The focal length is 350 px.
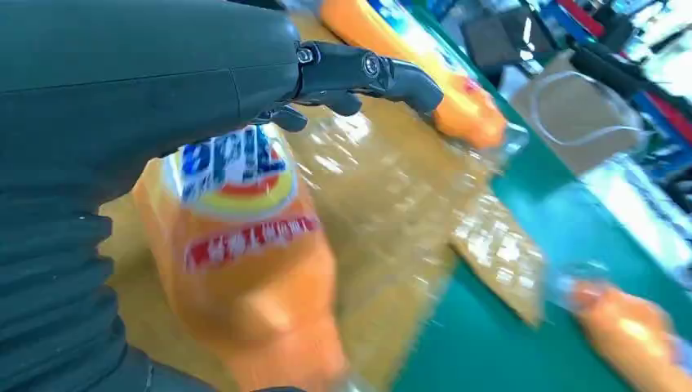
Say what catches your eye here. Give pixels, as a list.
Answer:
- bottle (245, 245)

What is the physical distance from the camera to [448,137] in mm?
425

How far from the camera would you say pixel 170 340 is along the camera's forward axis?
17.5 centimetres

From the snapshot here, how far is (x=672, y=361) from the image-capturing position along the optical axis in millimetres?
321

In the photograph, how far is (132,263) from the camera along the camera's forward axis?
0.598ft

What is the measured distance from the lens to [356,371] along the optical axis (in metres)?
0.22

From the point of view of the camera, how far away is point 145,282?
0.18 metres

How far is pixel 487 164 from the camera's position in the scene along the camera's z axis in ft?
1.48

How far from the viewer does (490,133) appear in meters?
0.40
